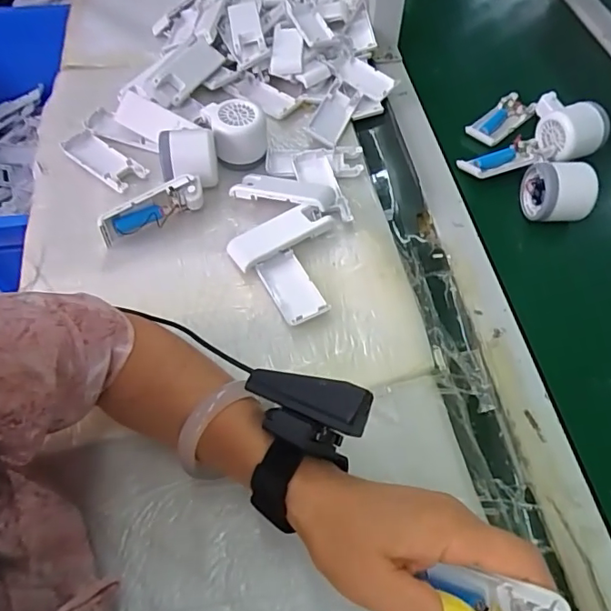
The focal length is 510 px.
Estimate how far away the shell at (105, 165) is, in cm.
56.2
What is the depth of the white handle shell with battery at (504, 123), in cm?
62.5
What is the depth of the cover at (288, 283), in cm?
46.2
